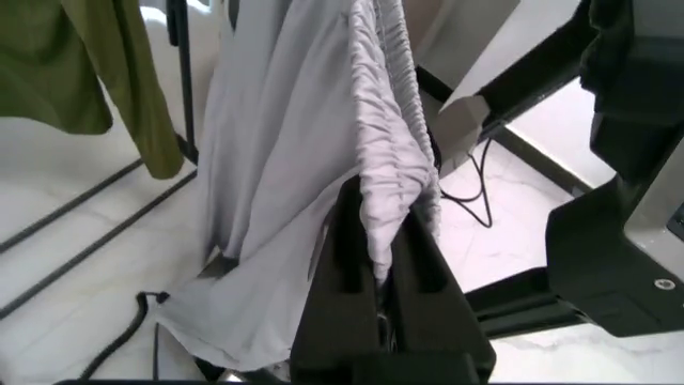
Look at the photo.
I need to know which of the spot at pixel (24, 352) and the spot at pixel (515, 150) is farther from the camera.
My answer is the spot at pixel (515, 150).
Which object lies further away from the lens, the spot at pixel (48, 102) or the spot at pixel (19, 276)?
The spot at pixel (19, 276).
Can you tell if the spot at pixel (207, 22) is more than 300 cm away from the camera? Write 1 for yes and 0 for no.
0
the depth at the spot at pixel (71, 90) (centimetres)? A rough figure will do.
Its depth is about 53 cm.
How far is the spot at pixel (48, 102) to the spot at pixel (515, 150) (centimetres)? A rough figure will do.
The distance is about 175 cm.
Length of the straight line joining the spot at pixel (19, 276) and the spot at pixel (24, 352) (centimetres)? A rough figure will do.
Roughly 19 cm.
